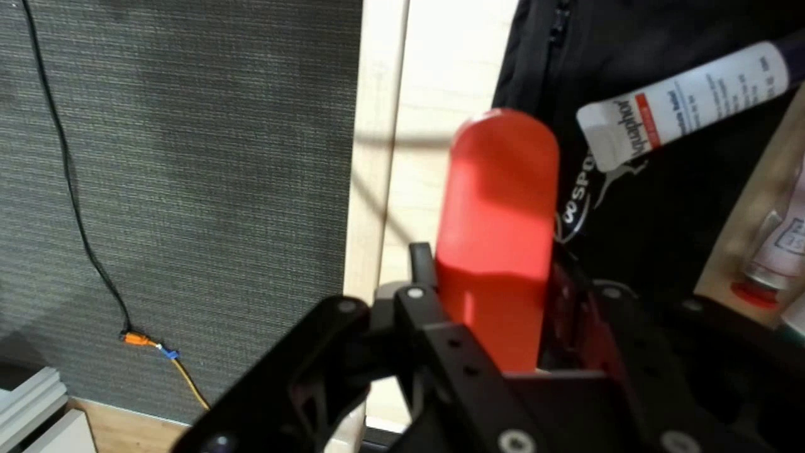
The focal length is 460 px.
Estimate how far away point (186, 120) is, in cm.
101.3
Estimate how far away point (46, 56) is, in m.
1.011
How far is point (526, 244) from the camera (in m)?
0.152
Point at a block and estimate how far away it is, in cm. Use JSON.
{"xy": [499, 207], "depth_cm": 14.9}
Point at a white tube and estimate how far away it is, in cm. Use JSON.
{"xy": [685, 104], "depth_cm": 16.0}
